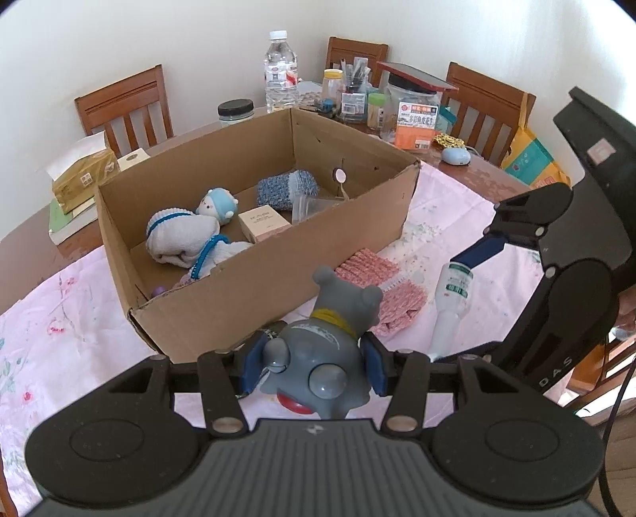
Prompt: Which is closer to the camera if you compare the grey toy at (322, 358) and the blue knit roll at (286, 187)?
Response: The grey toy.

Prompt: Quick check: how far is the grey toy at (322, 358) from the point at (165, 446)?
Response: 3.2 in.

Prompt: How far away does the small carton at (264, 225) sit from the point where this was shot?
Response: 12.2 in.

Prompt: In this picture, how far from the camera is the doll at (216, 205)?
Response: 13.0 in.

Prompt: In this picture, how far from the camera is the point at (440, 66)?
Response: 36.9 in.

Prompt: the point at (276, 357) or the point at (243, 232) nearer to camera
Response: The point at (276, 357).

